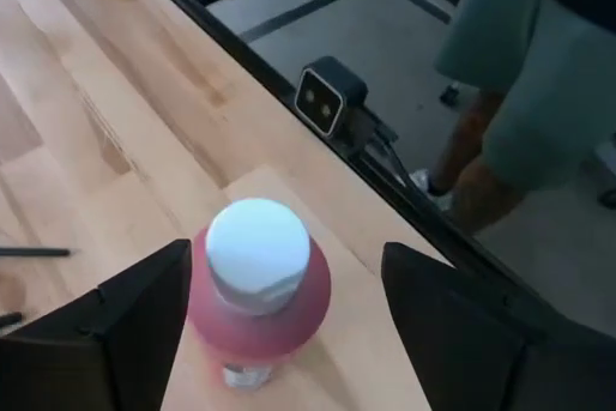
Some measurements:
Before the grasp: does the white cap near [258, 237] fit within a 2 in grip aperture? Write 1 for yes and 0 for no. 1
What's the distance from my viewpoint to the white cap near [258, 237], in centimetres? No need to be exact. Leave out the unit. 10
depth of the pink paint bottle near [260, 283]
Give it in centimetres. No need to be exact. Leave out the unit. 10
